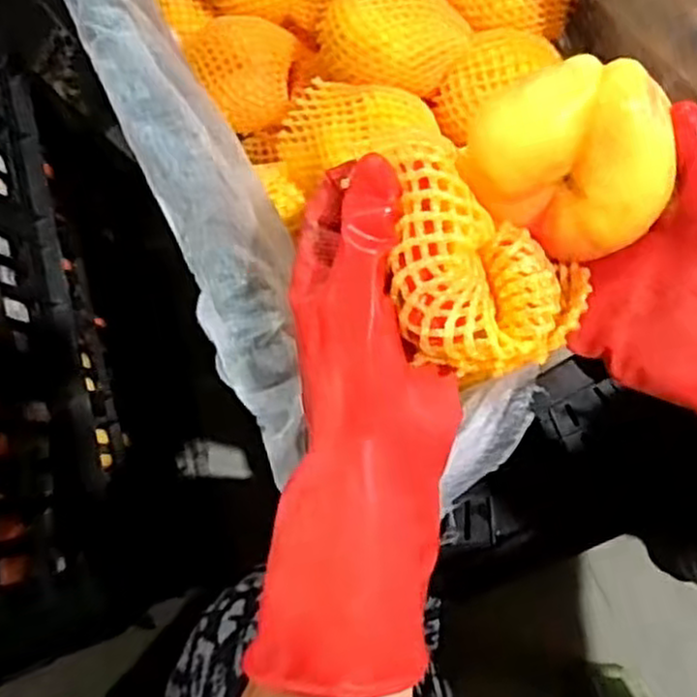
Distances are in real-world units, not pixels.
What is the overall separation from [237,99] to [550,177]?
0.352 meters

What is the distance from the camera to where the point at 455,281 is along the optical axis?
27.2 centimetres

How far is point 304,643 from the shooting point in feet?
0.919

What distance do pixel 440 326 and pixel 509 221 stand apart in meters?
0.059

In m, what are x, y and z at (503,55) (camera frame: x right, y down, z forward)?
(0.107, -0.200, 0.476)

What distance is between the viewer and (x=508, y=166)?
0.279 m

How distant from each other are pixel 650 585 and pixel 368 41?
0.653m

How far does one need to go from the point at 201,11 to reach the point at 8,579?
0.438m

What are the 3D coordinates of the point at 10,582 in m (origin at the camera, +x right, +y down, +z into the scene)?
(-0.185, 0.128, 0.478)

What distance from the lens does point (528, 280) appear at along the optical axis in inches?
11.02

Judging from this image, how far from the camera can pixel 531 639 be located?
2.648 feet

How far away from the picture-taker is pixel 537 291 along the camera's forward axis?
0.279 metres

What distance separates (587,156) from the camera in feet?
0.886

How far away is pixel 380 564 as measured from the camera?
0.288m

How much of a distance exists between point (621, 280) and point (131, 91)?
267 mm

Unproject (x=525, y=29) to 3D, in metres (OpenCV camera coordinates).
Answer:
(0.125, -0.226, 0.488)

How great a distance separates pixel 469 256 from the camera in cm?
27.7
